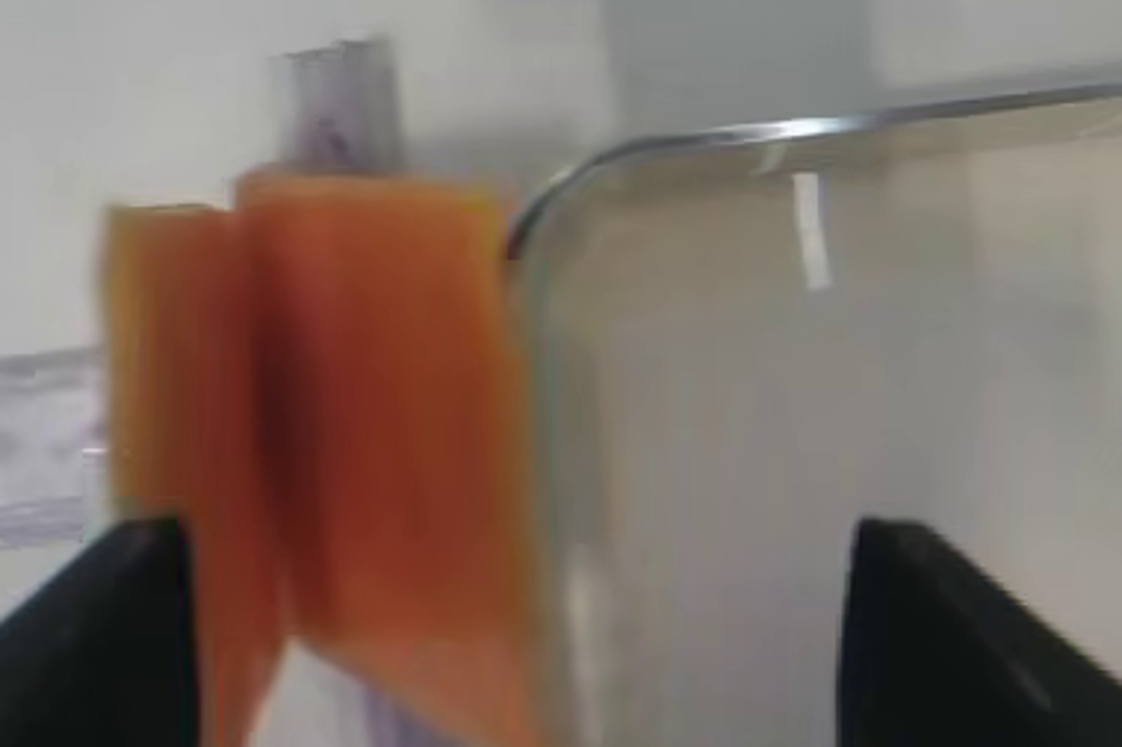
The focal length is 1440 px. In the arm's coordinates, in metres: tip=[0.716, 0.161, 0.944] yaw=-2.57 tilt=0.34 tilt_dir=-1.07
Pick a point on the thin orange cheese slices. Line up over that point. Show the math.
Thin orange cheese slices: at (349, 488)
Going straight down, the gripper lands at: (501, 435)
Offset right in the picture ~ -0.023 m
Offset up in the picture ~ -0.014 m
Picture right, in the arm's axes = (cos(yaw), sin(yaw)) = (cos(-2.57), sin(-2.57)) = (-0.841, -0.541)
Picture up, in the arm's axes = (-sin(yaw), cos(yaw)) = (0.541, -0.841)
Move = offset right * picture right + offset up * picture up = -0.023 * (-0.841, -0.541) + (-0.014) * (0.541, -0.841) = (0.012, 0.024) m
Goal = tip + move = (0.716, 0.161) + (0.012, 0.024) = (0.728, 0.185) m
Length of the move = sqrt(0.012**2 + 0.024**2) = 0.027 m
Lined up already (within 0.02 m)? 0.027 >= 0.02, so no
